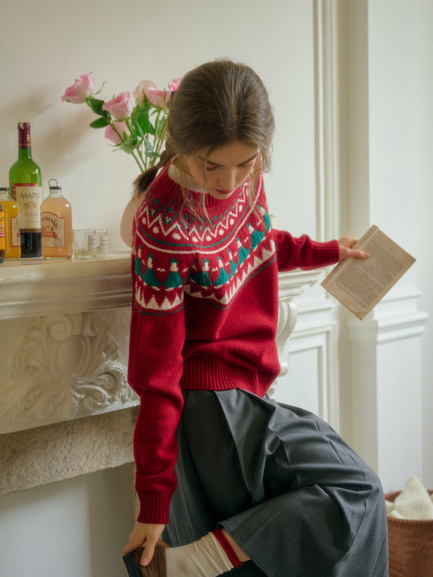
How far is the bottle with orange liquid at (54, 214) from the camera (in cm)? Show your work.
Edge pixels: (53, 179), (55, 258)
Real span ~ 18.6 cm
Span in the image = sqrt((55 - 53)**2 + (258 - 179)**2) = 79 px
Focal length ~ 520 px
Distance from the camera = focal length * real span / span in the image = 520 * 18.6 / 79 = 122.4 cm
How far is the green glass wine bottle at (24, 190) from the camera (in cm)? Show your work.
Edge pixels: (25, 122), (25, 257)
Real span ~ 31.6 cm
Span in the image = 257 - 122 = 135 px
Distance from the camera = focal length * real span / span in the image = 520 * 31.6 / 135 = 121.7 cm
